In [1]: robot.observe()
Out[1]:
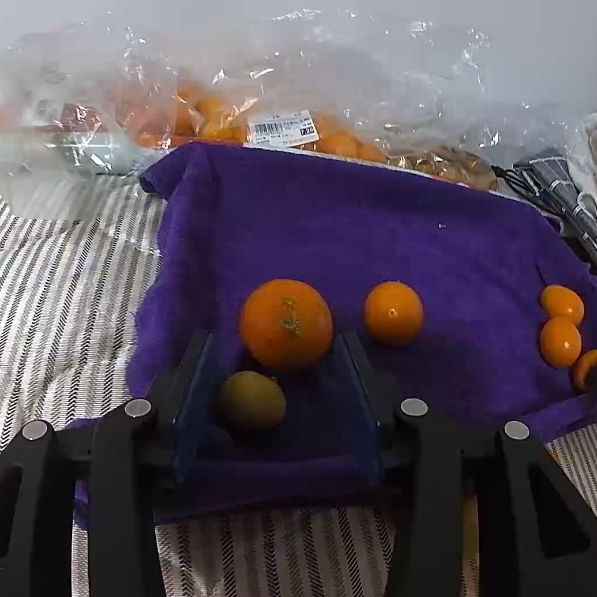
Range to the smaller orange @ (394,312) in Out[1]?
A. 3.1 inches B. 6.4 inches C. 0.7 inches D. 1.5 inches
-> B
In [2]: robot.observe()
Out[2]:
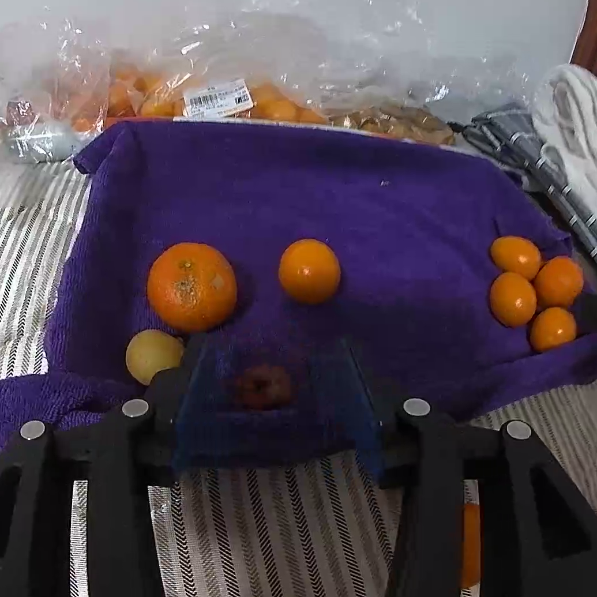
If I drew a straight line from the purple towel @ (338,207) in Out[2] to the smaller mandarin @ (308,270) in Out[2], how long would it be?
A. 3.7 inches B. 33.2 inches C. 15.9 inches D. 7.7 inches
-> A
